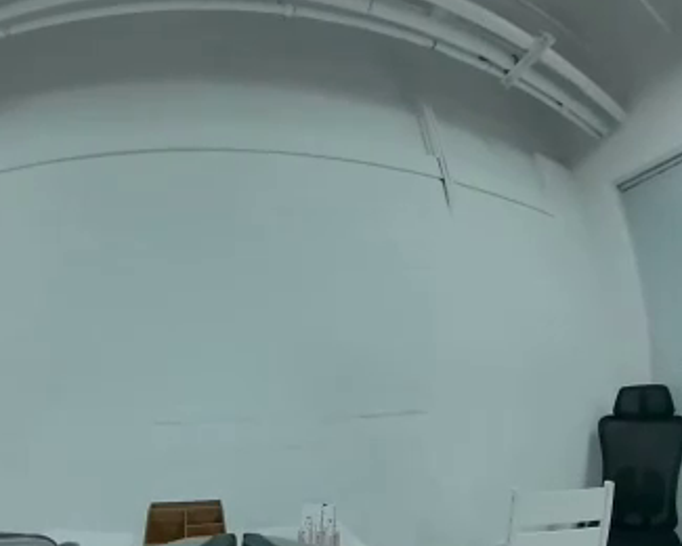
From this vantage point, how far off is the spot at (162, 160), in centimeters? Approximately 121.4 cm
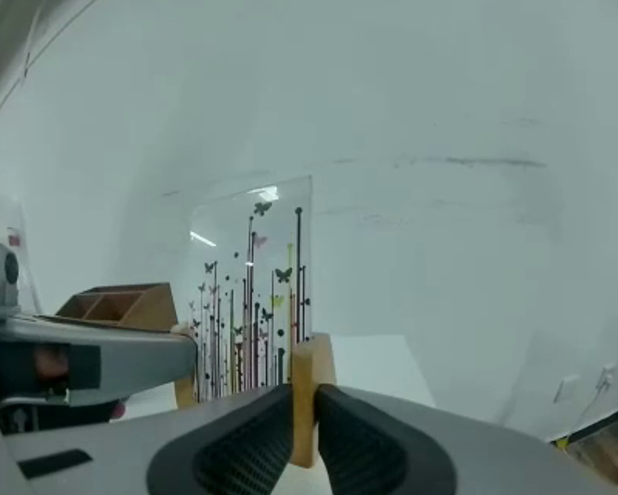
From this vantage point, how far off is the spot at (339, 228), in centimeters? Approximately 53.5 cm
